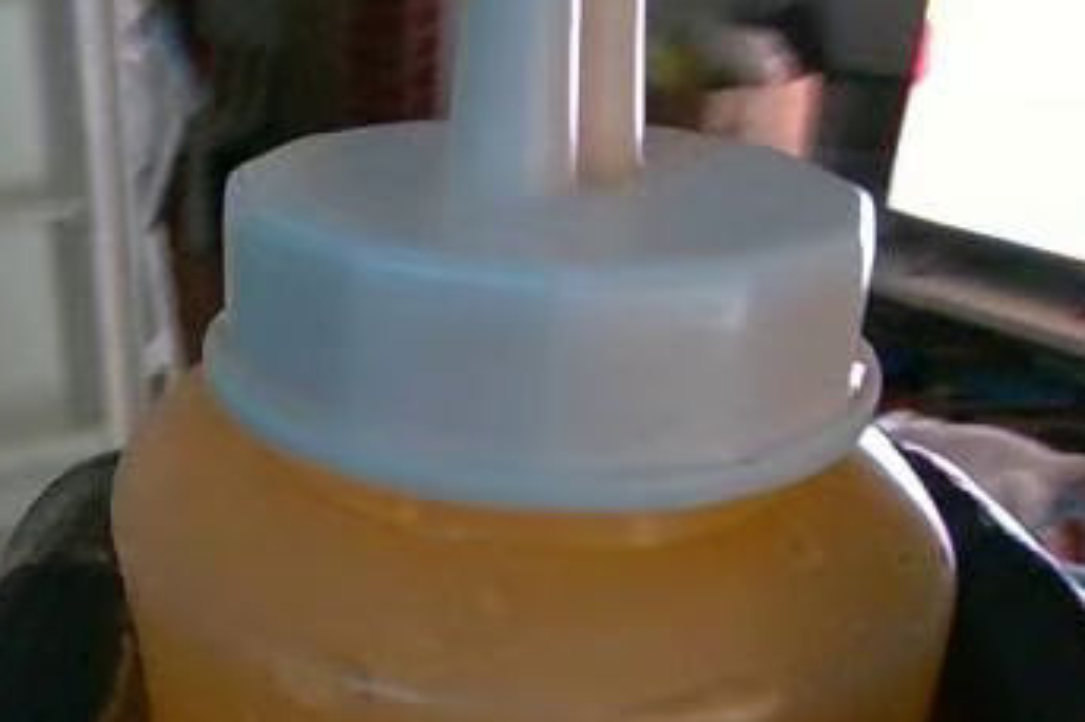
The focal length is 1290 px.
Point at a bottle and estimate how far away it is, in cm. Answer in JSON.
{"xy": [539, 574], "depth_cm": 6.1}
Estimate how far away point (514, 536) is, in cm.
6.1
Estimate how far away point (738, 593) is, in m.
0.06
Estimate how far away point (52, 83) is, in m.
1.01
